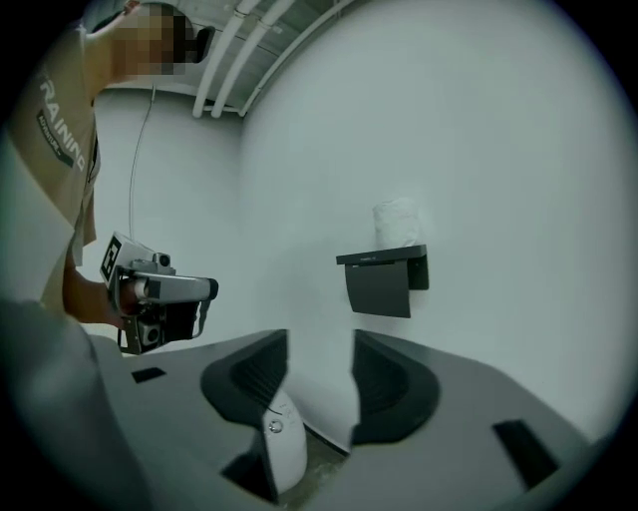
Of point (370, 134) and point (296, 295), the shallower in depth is point (370, 134).
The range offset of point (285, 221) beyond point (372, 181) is 10.7 inches.
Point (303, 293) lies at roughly 22.2 inches from the camera.
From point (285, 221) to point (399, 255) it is 19.8 inches.
